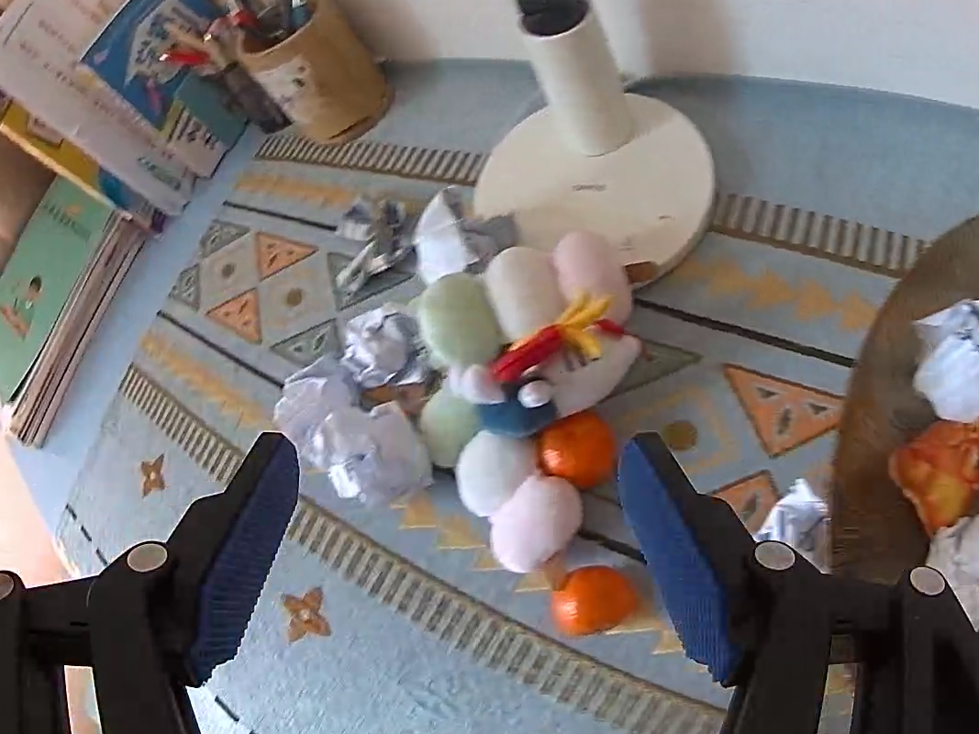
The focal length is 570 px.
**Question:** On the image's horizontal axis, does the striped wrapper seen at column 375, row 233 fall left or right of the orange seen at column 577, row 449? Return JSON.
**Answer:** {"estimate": "left"}

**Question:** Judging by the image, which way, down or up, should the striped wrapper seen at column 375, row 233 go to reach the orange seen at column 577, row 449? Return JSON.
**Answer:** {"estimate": "down"}

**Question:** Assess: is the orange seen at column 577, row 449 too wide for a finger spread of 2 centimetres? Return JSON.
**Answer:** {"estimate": true}

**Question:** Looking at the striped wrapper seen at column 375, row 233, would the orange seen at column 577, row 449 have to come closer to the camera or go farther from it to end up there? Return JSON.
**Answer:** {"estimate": "farther"}

